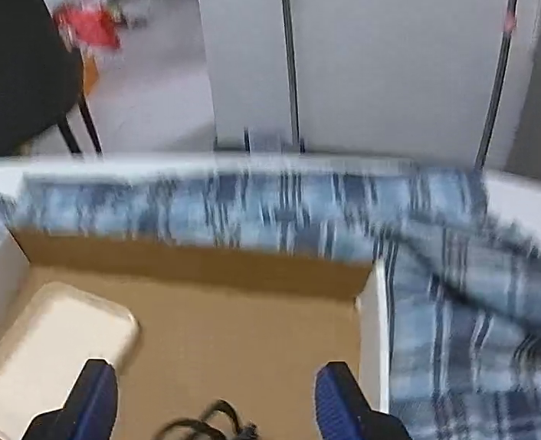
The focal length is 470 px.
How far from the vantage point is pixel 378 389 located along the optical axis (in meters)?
0.20

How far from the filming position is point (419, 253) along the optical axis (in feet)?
0.94

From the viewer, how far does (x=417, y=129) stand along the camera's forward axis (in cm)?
136.1

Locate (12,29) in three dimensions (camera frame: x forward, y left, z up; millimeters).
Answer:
(850, 541, 425)

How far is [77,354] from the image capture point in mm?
252

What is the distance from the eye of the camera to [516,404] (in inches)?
9.03

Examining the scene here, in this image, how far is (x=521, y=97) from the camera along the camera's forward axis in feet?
3.99

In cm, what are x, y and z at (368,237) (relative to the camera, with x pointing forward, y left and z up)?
(30.3, -6.4, -1.1)

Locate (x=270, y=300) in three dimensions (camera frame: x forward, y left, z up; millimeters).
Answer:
(282, 0, -48)

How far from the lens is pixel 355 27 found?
119.0 cm

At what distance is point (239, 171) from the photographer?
37.4 cm

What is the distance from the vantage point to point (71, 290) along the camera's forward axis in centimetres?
28.5

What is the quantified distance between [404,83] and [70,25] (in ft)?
5.54

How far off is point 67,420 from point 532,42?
1.39 metres

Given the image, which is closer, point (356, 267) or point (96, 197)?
point (356, 267)

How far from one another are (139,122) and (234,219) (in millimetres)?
1648

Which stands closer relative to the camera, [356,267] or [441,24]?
[356,267]

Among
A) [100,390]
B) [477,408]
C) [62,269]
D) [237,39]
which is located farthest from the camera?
[237,39]

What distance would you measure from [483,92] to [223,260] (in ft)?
4.00

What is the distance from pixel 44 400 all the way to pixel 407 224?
0.810ft

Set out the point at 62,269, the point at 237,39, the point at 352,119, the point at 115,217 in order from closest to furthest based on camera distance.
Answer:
the point at 62,269 → the point at 115,217 → the point at 237,39 → the point at 352,119

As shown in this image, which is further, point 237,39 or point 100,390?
point 237,39

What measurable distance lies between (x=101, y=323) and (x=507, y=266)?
0.25 m
